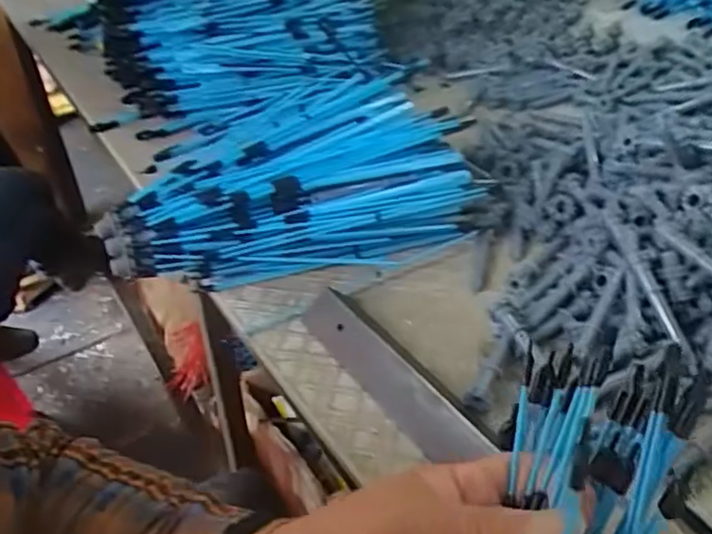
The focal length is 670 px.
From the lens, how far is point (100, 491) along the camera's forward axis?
317 millimetres

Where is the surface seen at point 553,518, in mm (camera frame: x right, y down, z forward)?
(62, 79, 208)

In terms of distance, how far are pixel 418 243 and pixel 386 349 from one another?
0.502 feet

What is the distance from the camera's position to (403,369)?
0.464 m

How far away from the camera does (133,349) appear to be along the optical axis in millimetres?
1549

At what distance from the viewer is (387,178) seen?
0.571 m

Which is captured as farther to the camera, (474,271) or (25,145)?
(25,145)

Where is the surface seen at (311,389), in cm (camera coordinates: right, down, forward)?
(-3.2, 8.8, 47.8)

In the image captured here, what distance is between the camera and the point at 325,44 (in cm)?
82.7

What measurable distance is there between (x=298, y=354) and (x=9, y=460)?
23.1cm

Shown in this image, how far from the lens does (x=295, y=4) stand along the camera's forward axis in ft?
2.842

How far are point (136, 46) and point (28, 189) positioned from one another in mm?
608

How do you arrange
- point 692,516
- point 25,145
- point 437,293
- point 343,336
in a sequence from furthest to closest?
point 25,145, point 437,293, point 343,336, point 692,516

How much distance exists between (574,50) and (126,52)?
59.1 centimetres

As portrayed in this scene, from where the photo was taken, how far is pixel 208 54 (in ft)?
2.623

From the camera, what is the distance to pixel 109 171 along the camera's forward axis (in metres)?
2.016

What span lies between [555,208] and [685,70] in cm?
37.7

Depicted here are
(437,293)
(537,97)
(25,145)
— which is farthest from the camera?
(25,145)

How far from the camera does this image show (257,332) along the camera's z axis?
0.517m

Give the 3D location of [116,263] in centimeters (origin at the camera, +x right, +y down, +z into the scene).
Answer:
(-19.5, -0.3, 54.3)

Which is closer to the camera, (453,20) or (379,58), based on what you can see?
(379,58)

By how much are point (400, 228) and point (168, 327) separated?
0.953 metres

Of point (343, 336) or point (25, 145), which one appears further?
point (25, 145)
